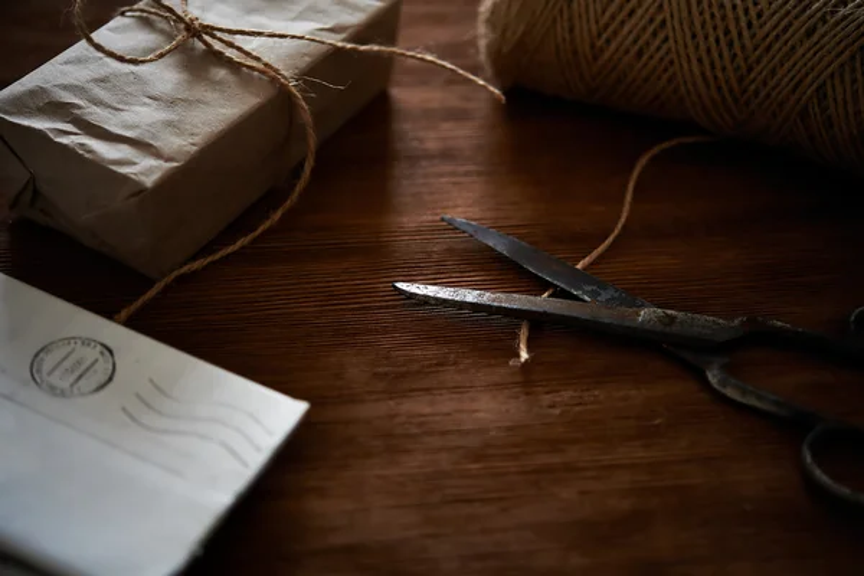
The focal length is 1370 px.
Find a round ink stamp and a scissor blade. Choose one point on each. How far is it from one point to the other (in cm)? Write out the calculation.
Round ink stamp: at (72, 367), depth ≈ 41.4 cm
Scissor blade: at (583, 314), depth ≈ 44.3 cm
Offset in the image plane ≈ 15.9 cm
Depth offset = 44.3 - 41.4 = 2.9 cm
Straight-line distance = √(offset in the image plane² + depth offset²) = √(15.9² + 2.9²) = 16.2 cm
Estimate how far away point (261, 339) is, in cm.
44.9
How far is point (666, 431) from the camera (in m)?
0.432
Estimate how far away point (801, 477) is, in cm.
42.2
